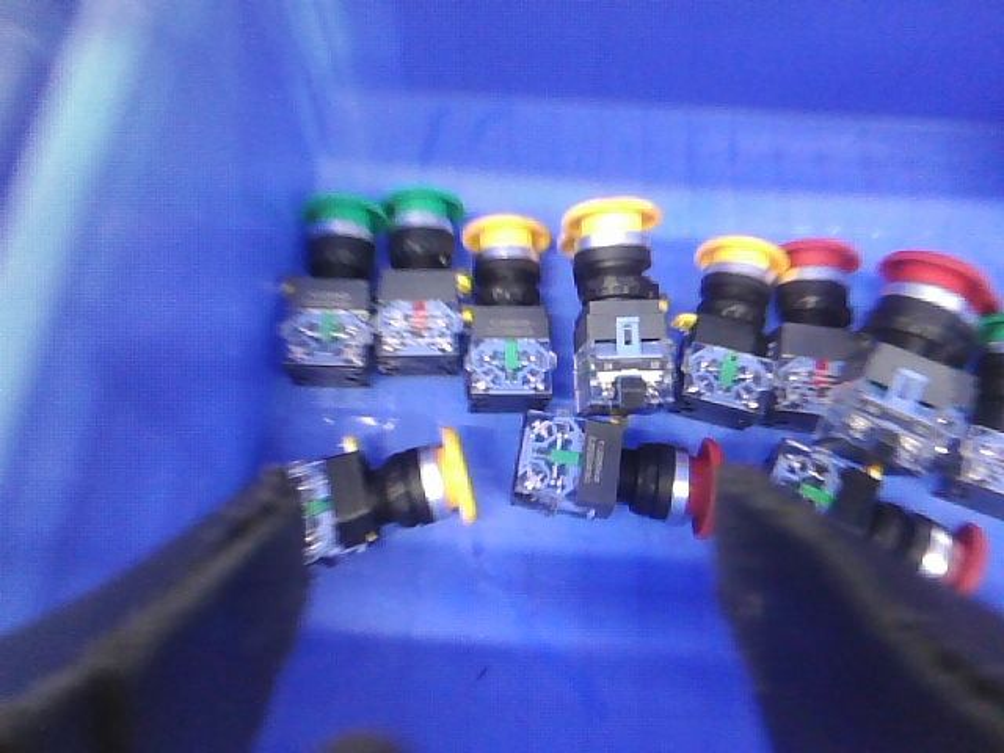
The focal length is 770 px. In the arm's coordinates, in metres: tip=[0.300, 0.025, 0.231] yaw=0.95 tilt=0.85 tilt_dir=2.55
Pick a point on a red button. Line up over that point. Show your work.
Red button: pixel (625, 468)
Spot straight below the gripper: (498, 681)
Error right in the picture ≈ 0.044 m
Error up in the picture ≈ 0.069 m
Picture right, in the arm's axes = (cos(yaw), sin(yaw)) = (cos(0.95), sin(0.95)) = (0.582, 0.813)
Picture up, in the arm's axes = (-sin(yaw), cos(yaw)) = (-0.813, 0.582)
Move = error right * picture right + error up * picture up = 0.044 * (0.582, 0.813) + 0.069 * (-0.813, 0.582) = (-0.030, 0.076) m
New position = tip + move = (0.300, 0.025) + (-0.030, 0.076) = (0.270, 0.101) m
Length of the move = sqrt((-0.030)^2 + 0.076^2) = 0.082 m
Lined up already (within 0.02 m)? 0.082 >= 0.02, so no
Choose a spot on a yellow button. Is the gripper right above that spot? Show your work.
Yellow button: pixel (392, 483)
Spot straight below the gripper: (498, 681)
Error right in the picture ≈ -0.039 m
Error up in the picture ≈ 0.059 m
Picture right, in the arm's axes = (cos(yaw), sin(yaw)) = (cos(0.95), sin(0.95)) = (0.582, 0.813)
Picture up, in the arm's axes = (-sin(yaw), cos(yaw)) = (-0.813, 0.582)
Move = error right * picture right + error up * picture up = -0.039 * (0.582, 0.813) + 0.059 * (-0.813, 0.582) = (-0.071, 0.003) m
New position = tip + move = (0.300, 0.025) + (-0.071, 0.003) = (0.229, 0.028) m
Length of the move = sqrt((-0.071)^2 + 0.003^2) = 0.071 m
Lined up (within 0.02 m)? 0.071 >= 0.02, so no
